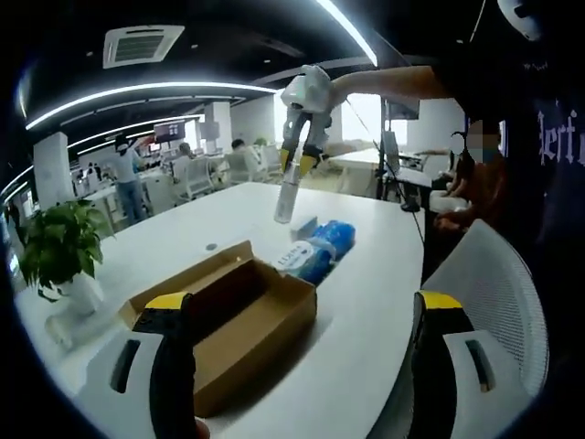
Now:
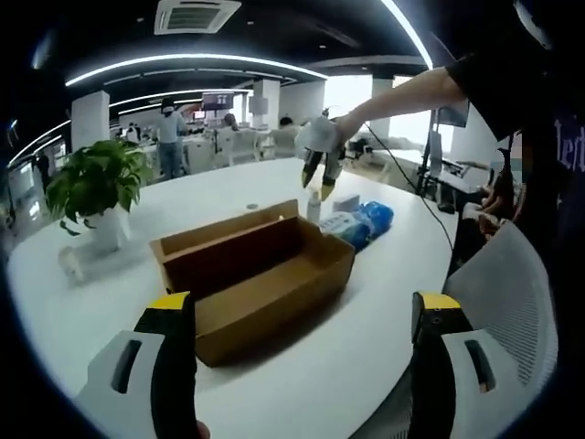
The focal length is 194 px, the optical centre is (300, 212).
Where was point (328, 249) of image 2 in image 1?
[288, 288]
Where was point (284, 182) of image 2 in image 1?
[241, 212]
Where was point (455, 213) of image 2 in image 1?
[421, 209]
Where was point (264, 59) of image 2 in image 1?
[212, 82]
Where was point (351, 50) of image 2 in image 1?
[296, 61]
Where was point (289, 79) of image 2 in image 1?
[238, 98]
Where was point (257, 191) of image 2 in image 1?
[215, 227]
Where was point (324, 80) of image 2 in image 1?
[272, 95]
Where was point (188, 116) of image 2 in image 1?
[144, 149]
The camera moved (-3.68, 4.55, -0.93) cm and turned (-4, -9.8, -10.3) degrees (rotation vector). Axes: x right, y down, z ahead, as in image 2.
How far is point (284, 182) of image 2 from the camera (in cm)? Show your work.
Same point in image 1: (241, 212)
Lens distortion: small
Without the rotation = (241, 212) rotated by (4, 9.8, 10.3) degrees = (278, 191)
Parallax in y = 191 - 182 = 9 px, too small to triangulate
Depth by eye ≈ 89.0 cm
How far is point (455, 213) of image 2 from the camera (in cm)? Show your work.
Same point in image 1: (421, 209)
Lens distortion: too large to triangulate
Depth by eye ≈ 69.5 cm
